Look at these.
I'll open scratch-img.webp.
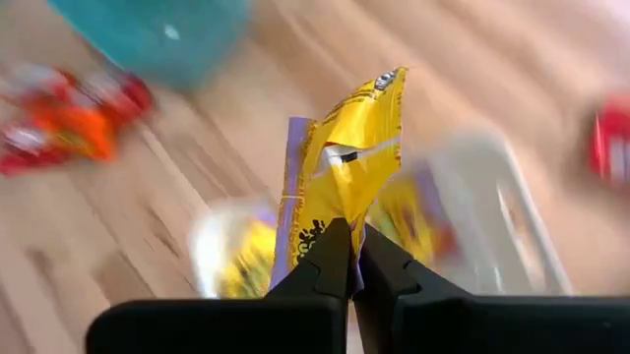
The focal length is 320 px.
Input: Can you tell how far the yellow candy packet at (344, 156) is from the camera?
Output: ~10.1 centimeters
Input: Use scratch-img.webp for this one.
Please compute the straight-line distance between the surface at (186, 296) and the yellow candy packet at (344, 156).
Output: ~24.8 centimeters
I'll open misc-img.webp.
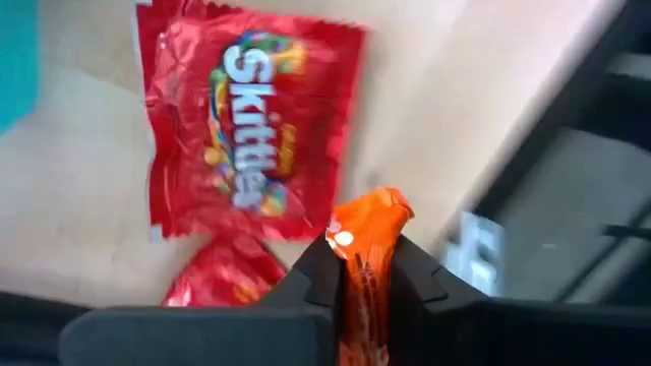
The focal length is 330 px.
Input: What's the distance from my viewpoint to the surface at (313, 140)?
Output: ~12.0 centimeters
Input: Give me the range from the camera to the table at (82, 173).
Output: ~12.0 centimeters
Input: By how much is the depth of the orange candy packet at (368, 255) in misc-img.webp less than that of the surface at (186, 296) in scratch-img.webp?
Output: 20.1 centimeters
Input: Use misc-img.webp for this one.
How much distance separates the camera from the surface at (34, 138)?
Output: ~11.2 centimeters
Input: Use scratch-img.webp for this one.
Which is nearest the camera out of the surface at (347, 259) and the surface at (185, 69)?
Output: the surface at (347, 259)
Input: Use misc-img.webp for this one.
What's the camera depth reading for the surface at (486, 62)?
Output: ~12.2 centimeters
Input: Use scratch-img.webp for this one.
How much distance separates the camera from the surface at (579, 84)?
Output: ~24.5 centimeters
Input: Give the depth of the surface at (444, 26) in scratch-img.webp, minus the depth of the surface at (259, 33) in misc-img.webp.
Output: 16.8 centimeters
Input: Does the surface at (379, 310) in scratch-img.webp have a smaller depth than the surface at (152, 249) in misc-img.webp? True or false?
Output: true
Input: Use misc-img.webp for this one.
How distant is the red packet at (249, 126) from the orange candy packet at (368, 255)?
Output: ~6.1 centimeters
